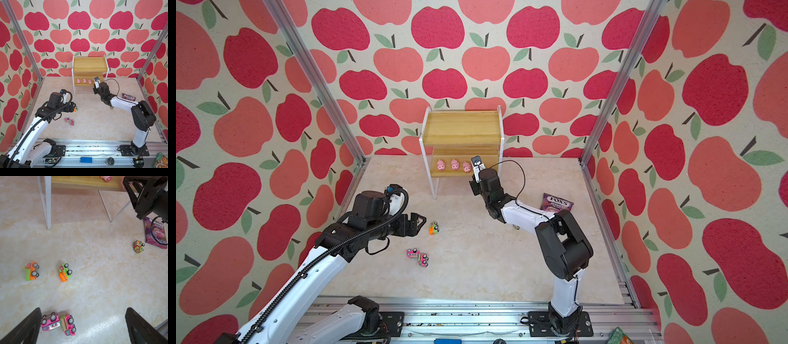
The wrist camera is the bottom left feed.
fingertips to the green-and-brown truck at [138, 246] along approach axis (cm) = 33
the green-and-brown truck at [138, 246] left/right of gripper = right
